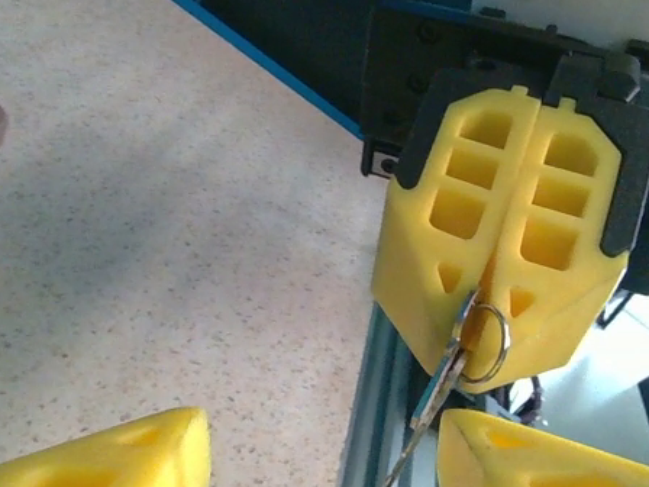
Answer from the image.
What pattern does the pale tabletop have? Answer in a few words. Small dark speckles
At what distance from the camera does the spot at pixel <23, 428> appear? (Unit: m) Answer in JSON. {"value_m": 0.254}
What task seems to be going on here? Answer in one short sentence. One robot gripper is holding a small metal item on a ring while another gripper is open near it, perhaps for a handover.
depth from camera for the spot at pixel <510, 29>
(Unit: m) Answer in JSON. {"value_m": 0.145}
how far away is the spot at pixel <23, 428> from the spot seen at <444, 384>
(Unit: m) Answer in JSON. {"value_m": 0.222}
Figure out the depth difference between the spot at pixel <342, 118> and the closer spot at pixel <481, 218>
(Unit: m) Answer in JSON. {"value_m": 0.609}
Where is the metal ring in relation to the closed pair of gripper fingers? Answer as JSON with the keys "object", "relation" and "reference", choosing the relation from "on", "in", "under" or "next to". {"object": "metal ring", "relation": "in", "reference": "closed pair of gripper fingers"}
